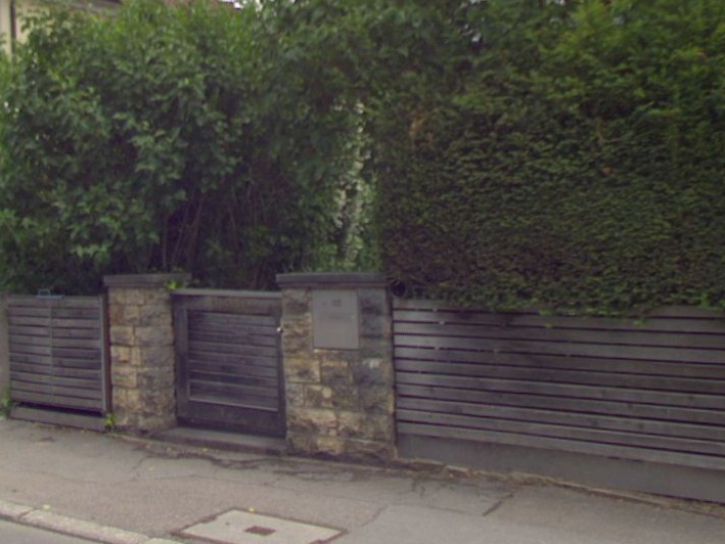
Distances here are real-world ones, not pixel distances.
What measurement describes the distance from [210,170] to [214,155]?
245 mm

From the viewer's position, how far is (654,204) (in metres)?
5.92

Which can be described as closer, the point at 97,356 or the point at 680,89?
the point at 680,89

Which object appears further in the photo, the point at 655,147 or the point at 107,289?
the point at 107,289

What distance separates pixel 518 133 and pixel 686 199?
104cm

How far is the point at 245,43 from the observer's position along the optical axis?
8.75 metres

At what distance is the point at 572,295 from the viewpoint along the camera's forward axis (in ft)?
20.6

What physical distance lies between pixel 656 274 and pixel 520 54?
1520 millimetres

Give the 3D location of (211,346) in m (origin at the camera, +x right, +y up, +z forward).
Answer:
(-1.17, -0.56, 7.77)

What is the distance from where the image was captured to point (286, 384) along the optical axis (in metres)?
7.43

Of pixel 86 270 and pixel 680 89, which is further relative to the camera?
pixel 86 270

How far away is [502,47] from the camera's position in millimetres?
6591

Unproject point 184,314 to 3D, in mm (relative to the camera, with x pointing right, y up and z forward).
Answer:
(-1393, -328, 7903)

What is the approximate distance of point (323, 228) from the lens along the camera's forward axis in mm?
11419

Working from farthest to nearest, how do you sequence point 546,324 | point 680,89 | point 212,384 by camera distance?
point 212,384 → point 546,324 → point 680,89

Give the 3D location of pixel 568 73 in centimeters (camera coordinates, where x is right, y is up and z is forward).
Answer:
(117, 114, 632)

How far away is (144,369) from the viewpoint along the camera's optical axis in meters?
7.91

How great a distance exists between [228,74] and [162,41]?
0.95 meters

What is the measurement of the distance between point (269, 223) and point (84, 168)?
8.52 feet

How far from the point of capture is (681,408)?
6.09 metres

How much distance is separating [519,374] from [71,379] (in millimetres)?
3551

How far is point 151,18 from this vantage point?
8072mm

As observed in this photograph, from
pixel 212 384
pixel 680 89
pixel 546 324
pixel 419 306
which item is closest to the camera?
pixel 680 89
